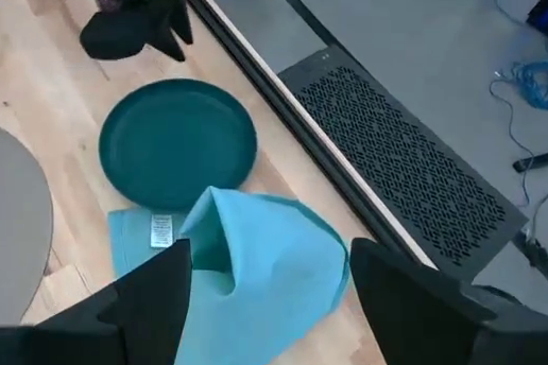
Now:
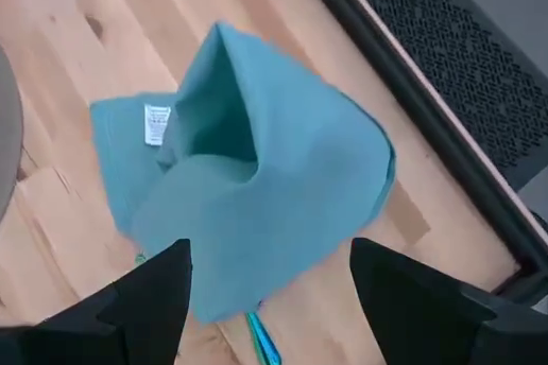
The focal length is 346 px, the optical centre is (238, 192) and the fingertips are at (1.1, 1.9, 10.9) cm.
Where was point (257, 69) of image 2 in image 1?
[235, 216]
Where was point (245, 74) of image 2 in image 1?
[228, 222]
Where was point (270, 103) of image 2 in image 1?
[246, 239]
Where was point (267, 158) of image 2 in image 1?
[242, 278]
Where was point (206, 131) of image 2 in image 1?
[200, 252]
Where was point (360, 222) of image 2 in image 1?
[322, 312]
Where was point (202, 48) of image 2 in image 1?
[199, 201]
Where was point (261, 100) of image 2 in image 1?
[239, 239]
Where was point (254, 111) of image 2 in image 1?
[233, 247]
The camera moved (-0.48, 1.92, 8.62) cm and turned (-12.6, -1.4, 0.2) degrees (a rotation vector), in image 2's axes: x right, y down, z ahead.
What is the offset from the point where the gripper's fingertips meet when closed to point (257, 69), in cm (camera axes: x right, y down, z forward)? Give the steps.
In image 1: (235, 216)
Lens distortion: small
Without the rotation = (235, 216) rotated by (12.6, 1.4, -0.2) degrees = (243, 139)
Disparity in y = 139 − 69 = 70 px
Pixels from centre = 139 − 192 = -53 px
Depth = (focal length × move down − pixels from centre × move ahead) ÷ disparity = (346 × 1.92 − (-53) × 8.62) ÷ 70 = (664.32 − (-456.86)) ÷ 70 = 1121.18 ÷ 70 = 16.0 cm
Right of the camera = (x − centre x) × depth ÷ focal length = (257 − 238) × 16.0 ÷ 346 = 0.9 cm
Down from the camera = (y − centre y) × depth ÷ focal length = (69 − 192) × 16.0 ÷ 346 = -5.7 cm
Offset = (right, down, depth) − fingertips = (0.9, -5.7, 16.0) − (1.1, 1.9, 10.9) = (-0.2, -7.6, 5.1) cm
Is that point where the fingertips would close? no
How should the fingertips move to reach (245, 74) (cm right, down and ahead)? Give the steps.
In image 1: (228, 222)
Lens distortion: small
Without the rotation = (228, 222) rotated by (12.6, 1.4, -0.2) degrees = (236, 146)
Disparity in y = 146 − 74 = 72 px
Pixels from centre = 146 − 192 = -46 px
Depth = (focal length × move down − pixels from centre × move ahead) ÷ disparity = (346 × 1.92 − (-46) × 8.62) ÷ 72 = (664.32 − (-396.52)) ÷ 72 = 1060.84 ÷ 72 = 14.7 cm
Right of the camera = (x − centre x) × depth ÷ focal length = (245 − 238) × 14.7 ÷ 346 = 0.3 cm
Down from the camera = (y − centre y) × depth ÷ focal length = (74 − 192) × 14.7 ÷ 346 = -5.0 cm
Offset = (right, down, depth) − fingertips = (0.3, -5.0, 14.7) − (1.1, 1.9, 10.9) = (-0.8, -6.9, 3.8) cm
Is that point where the fingertips would close? no
